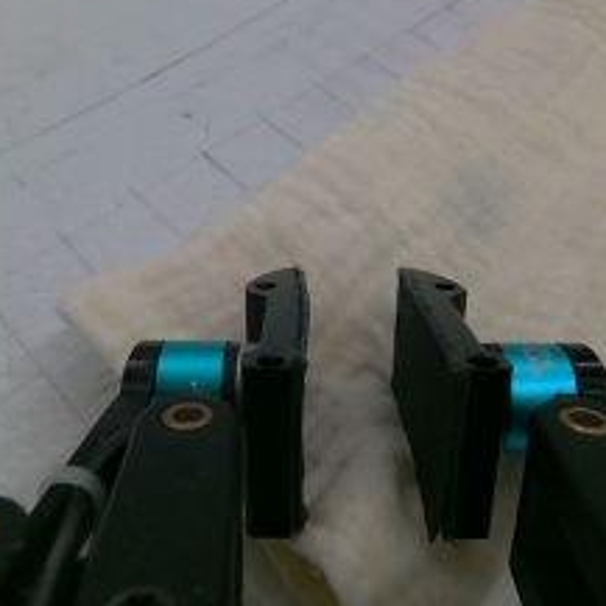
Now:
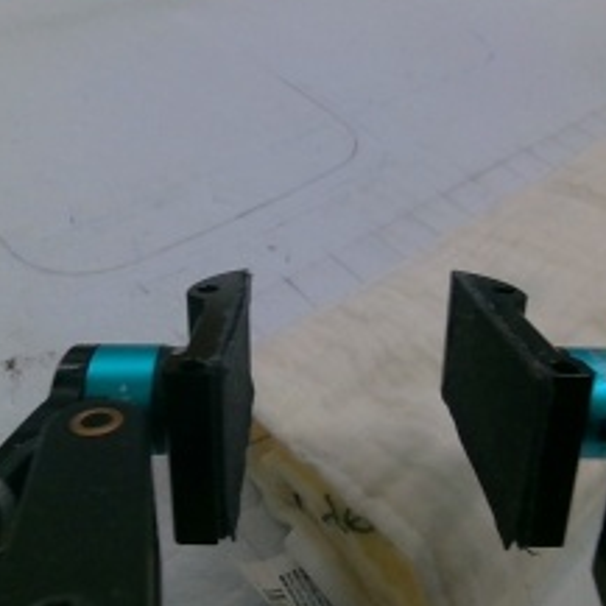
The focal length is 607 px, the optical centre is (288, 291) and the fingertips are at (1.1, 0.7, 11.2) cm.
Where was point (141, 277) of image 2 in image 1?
[17, 167]
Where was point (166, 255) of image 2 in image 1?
[50, 136]
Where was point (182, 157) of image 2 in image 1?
[76, 10]
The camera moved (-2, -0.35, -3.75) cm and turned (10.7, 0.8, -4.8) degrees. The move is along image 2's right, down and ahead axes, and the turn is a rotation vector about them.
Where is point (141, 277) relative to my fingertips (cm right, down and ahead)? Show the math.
Same point in image 1: (17, 167)
Lens distortion: small
Without the rotation = (17, 167) rotated by (-10.7, -0.8, 4.8) degrees = (20, 259)
Shift in x = 20 - 141 = -121 px
Pixels from centre = 20 - 288 = -268 px
Depth = (focal length · move right - pixels from centre · move ahead) / shift = (607 · (-2) - (-268) · (-3.75)) / (-121) = (-1214 - 1005) / (-121) = -2219 / (-121) = 18.3 cm
Right of the camera = (x - centre x) · depth / focal length = (141 - 288) · 18.3 / 607 = -4.4 cm
Down from the camera = (y - centre y) · depth / focal length = (277 - 291) · 18.3 / 607 = -0.4 cm
Offset = (right, down, depth) - fingertips = (-4.4, -0.4, 18.3) - (1.1, 0.7, 11.2) = (-5.5, -1.1, 7.1) cm
Is that point where the fingertips would close? no
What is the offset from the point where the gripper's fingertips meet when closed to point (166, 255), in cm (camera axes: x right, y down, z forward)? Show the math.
Same point in image 1: (50, 136)
Lens distortion: small
Without the rotation = (50, 136) rotated by (-10.7, -0.8, 4.8) degrees = (57, 233)
Shift in x = 57 - 166 = -109 px
Pixels from centre = 57 - 288 = -231 px
Depth = (focal length · move right - pixels from centre · move ahead) / shift = (607 · (-2) - (-231) · (-3.75)) / (-109) = (-1214 - 866.25) / (-109) = -2080.25 / (-109) = 19.1 cm
Right of the camera = (x - centre x) · depth / focal length = (166 - 288) · 19.1 / 607 = -3.8 cm
Down from the camera = (y - centre y) · depth / focal length = (255 - 291) · 19.1 / 607 = -1.1 cm
Offset = (right, down, depth) - fingertips = (-3.8, -1.1, 19.1) - (1.1, 0.7, 11.2) = (-4.9, -1.8, 7.9) cm
Is that point where the fingertips would close? no
